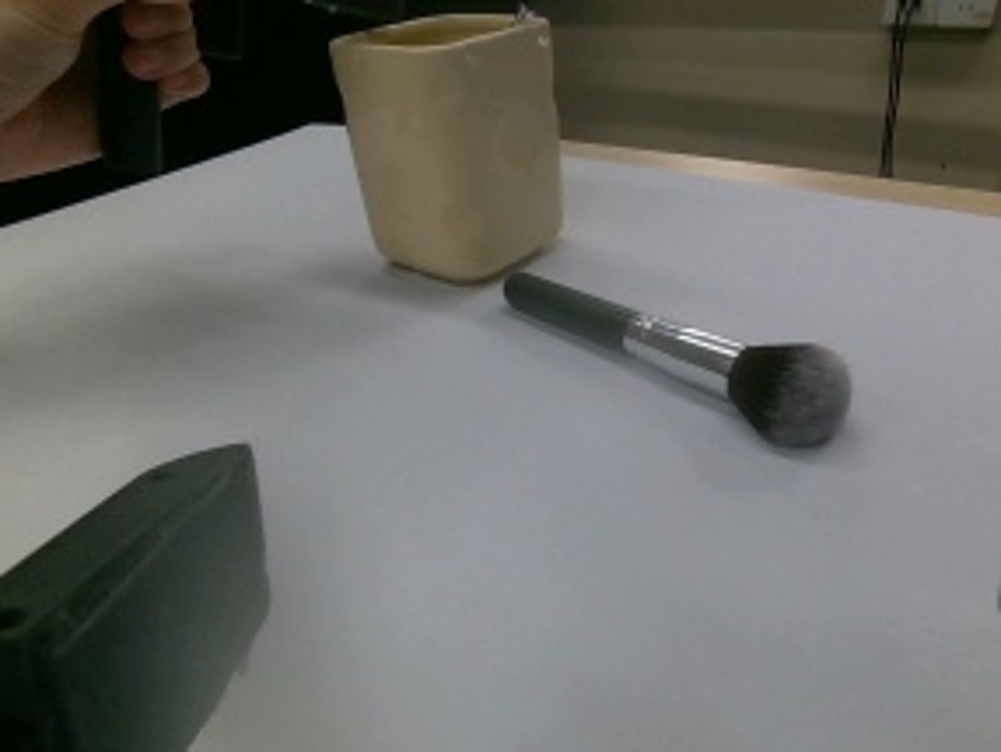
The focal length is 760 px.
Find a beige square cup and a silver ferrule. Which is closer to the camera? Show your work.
Beige square cup: pixel (442, 78), depth ≈ 31.2 cm
Silver ferrule: pixel (694, 355), depth ≈ 27.4 cm
Compare the depths: 27.4 < 31.2
Answer: silver ferrule
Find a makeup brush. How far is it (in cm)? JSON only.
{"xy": [782, 379], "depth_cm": 24.3}
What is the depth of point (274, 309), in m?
0.370
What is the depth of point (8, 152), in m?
0.307
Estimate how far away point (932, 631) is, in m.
0.186
